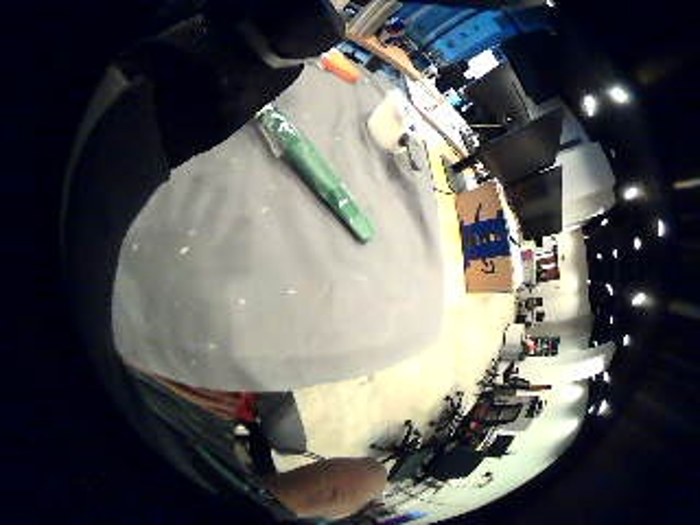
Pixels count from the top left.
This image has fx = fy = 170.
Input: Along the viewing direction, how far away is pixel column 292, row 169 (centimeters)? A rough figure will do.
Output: 20 centimeters.
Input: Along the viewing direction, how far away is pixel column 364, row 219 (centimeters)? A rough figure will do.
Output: 25 centimeters.
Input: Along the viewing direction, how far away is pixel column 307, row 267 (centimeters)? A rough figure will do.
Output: 20 centimeters.
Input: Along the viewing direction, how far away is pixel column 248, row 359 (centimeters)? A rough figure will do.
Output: 13 centimeters.
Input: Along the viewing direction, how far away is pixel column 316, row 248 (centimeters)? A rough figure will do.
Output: 21 centimeters.
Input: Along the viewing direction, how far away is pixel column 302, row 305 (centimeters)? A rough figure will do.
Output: 18 centimeters.
